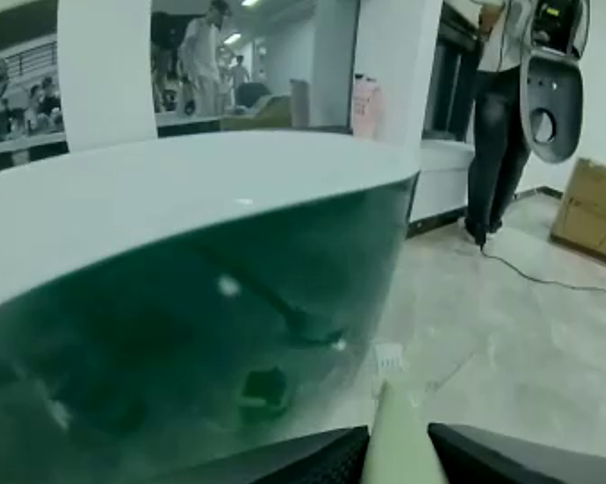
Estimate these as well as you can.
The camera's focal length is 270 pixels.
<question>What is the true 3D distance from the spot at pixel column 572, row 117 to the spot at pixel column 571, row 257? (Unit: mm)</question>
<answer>816</answer>
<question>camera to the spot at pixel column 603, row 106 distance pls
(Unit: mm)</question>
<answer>1432</answer>
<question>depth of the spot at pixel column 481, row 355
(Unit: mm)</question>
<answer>606</answer>
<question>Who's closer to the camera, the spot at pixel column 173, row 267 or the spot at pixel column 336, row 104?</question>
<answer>spot at pixel column 173, row 267</answer>
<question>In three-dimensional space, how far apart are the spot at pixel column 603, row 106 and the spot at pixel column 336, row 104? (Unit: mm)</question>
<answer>2565</answer>
